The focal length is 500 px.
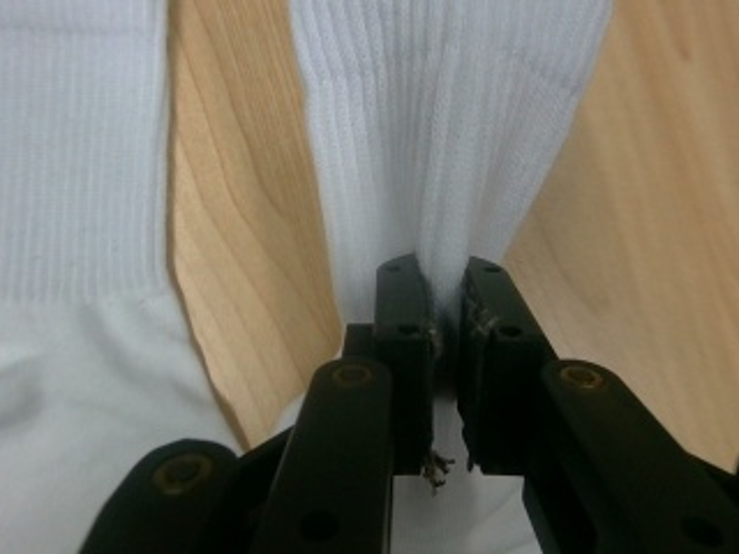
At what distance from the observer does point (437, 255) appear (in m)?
0.104

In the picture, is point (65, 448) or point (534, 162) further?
point (65, 448)

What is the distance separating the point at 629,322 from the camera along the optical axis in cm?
17.6

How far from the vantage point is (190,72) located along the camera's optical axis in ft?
0.518

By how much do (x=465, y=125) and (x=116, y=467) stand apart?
0.144m

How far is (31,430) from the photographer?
0.154 m

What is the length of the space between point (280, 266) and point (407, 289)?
78mm

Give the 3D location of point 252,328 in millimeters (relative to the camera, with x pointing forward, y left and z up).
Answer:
(162, 37, -17)

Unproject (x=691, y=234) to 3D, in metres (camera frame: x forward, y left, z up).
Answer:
(0.178, -0.117, 0.016)

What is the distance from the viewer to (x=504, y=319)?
0.081 metres

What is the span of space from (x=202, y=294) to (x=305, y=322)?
0.111 ft

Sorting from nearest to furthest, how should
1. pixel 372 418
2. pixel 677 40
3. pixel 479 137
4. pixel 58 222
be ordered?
pixel 372 418 < pixel 479 137 < pixel 58 222 < pixel 677 40

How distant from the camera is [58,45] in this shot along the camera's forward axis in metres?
0.151

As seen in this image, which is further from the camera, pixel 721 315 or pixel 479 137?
pixel 721 315

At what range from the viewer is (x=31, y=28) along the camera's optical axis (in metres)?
0.150

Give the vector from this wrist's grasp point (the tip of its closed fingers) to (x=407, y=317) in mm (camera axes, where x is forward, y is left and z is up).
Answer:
(-28, 6, 0)

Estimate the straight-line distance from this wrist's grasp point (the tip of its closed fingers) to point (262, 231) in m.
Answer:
0.071

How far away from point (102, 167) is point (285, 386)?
88 mm

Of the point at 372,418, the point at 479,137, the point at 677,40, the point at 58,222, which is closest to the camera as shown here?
the point at 372,418

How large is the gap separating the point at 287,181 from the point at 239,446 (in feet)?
0.282

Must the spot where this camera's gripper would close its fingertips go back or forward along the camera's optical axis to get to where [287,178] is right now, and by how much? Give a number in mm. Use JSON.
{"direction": "forward", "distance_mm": 50}

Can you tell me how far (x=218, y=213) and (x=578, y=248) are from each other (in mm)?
122

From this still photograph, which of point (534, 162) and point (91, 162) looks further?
point (91, 162)

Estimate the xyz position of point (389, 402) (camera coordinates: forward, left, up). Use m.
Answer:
(0.067, -0.003, -0.017)

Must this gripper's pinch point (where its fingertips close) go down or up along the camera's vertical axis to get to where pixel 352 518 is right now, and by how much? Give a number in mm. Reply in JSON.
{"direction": "down", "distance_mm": 17}

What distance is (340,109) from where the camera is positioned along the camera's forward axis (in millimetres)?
117

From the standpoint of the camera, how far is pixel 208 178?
0.523ft
